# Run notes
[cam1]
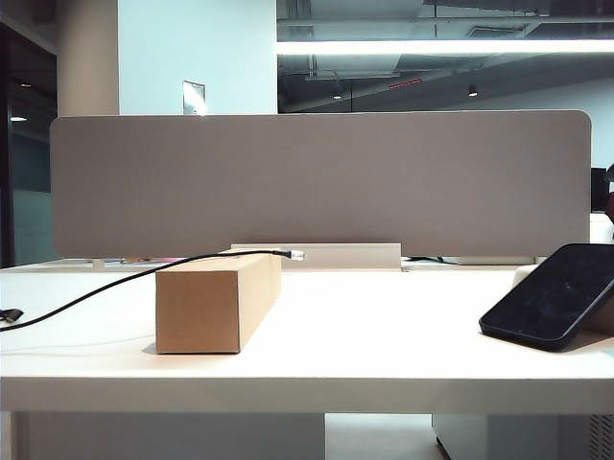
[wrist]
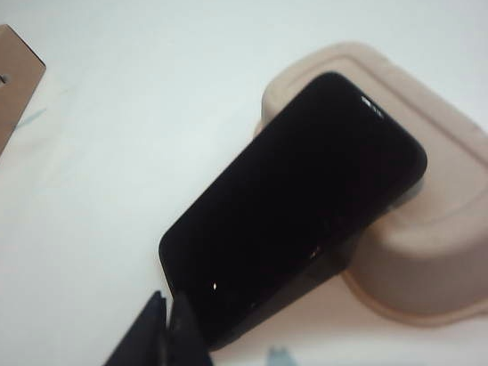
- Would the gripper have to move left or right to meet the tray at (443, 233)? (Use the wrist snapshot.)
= right
